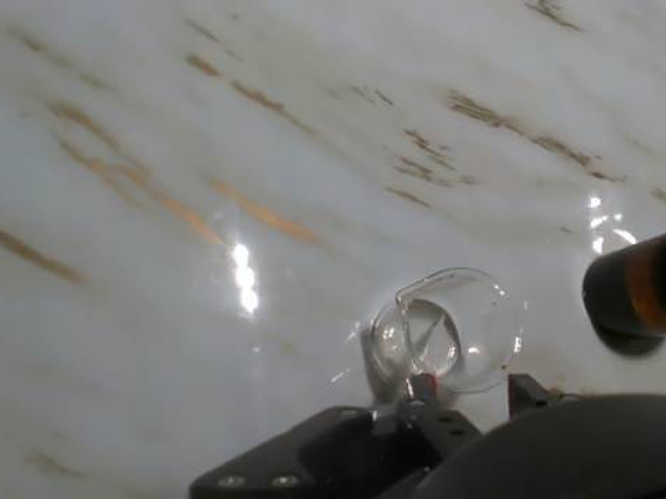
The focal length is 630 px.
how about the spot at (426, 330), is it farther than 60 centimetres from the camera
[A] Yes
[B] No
[B]
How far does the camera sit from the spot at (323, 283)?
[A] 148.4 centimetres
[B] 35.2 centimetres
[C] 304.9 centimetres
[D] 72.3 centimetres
[B]
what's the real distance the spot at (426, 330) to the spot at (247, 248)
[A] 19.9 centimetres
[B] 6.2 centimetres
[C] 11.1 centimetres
[C]
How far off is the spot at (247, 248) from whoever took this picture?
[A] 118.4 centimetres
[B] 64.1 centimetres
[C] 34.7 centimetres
[C]
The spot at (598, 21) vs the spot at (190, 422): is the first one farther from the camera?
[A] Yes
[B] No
[A]
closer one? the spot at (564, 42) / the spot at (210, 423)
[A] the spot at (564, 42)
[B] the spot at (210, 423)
[B]
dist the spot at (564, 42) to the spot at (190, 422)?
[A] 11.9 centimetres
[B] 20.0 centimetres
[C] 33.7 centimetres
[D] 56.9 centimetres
[C]
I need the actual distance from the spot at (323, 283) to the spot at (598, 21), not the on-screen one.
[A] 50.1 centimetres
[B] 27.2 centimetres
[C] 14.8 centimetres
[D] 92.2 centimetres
[B]
